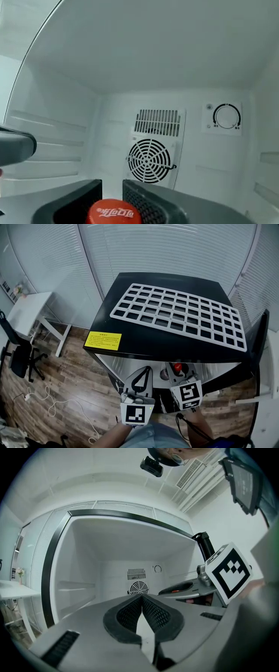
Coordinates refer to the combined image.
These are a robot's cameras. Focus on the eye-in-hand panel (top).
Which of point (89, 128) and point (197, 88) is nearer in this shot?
point (197, 88)

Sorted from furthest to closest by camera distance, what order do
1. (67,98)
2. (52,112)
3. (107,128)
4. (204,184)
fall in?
1. (107,128)
2. (67,98)
3. (52,112)
4. (204,184)

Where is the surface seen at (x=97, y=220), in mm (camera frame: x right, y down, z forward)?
(-24, 71, 52)

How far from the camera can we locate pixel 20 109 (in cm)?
25.9

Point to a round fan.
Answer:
(150, 159)

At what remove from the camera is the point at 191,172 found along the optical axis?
0.344 metres

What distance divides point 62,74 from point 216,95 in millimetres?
603

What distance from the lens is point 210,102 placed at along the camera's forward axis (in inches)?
15.32

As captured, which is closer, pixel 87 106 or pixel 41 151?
pixel 41 151

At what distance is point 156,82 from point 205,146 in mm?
275

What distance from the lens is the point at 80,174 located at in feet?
1.528

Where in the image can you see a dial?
[226, 116]

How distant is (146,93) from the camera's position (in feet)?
1.621

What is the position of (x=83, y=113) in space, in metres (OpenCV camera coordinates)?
(-0.268, 0.004, 0.500)

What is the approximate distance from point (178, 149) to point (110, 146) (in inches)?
11.26

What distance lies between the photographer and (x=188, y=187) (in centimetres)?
33.0

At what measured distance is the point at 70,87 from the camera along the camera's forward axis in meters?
0.443

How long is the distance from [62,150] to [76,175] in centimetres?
15.7

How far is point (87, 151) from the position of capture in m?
0.504
